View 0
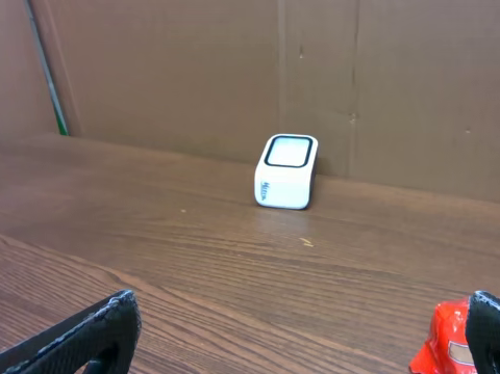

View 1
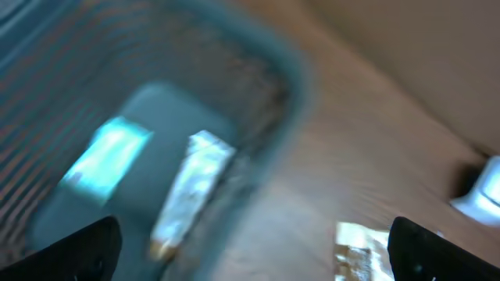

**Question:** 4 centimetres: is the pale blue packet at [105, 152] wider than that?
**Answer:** Yes.

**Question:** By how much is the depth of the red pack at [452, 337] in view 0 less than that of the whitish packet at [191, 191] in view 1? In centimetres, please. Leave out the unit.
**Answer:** 20.5

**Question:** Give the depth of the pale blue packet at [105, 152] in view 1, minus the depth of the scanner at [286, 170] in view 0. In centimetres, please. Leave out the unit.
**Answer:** -8.8

